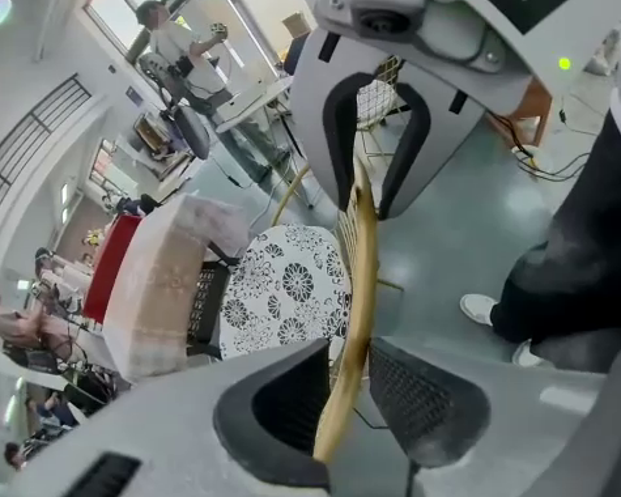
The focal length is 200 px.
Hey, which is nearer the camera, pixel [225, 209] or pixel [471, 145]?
pixel [225, 209]

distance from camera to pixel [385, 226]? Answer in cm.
94.3 cm

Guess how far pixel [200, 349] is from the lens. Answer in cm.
74.3 cm

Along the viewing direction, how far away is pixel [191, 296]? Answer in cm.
65.1 cm

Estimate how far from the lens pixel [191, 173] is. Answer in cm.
315.8 cm

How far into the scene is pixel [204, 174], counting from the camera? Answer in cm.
278.6 cm

